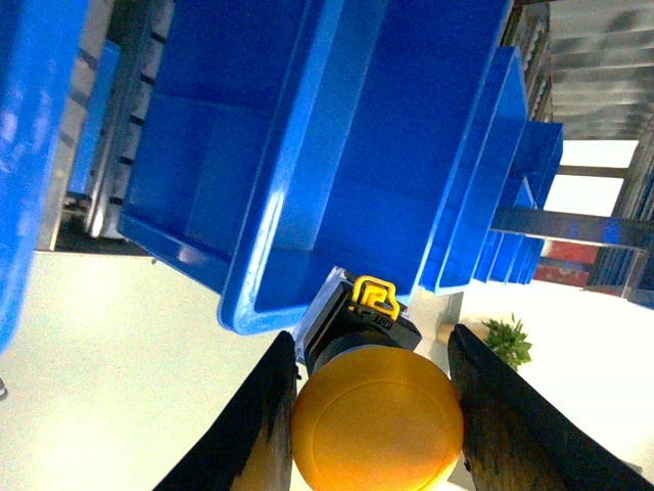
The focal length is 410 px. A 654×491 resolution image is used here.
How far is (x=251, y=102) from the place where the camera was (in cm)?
27.3

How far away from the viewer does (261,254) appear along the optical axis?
0.26 meters

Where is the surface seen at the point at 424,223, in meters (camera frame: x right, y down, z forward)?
(0.134, -0.038, 0.558)

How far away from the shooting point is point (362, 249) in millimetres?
599

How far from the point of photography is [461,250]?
2.735 feet

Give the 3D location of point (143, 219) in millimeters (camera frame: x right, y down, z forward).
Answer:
(-160, -28, 355)

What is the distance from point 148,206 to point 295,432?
12.62 inches

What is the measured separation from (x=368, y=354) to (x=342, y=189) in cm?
54.3

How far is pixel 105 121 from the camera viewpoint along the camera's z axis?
0.36m

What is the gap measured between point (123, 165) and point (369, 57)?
0.40 metres

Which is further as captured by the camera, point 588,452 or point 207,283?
point 207,283

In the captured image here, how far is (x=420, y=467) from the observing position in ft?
0.26

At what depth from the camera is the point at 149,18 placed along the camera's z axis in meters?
0.35

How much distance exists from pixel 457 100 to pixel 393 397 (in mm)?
541

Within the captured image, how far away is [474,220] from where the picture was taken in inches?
32.67

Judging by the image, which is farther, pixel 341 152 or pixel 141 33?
pixel 341 152

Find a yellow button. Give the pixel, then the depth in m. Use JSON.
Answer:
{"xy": [378, 429], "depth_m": 0.080}

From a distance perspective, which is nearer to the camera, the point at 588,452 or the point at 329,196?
the point at 588,452
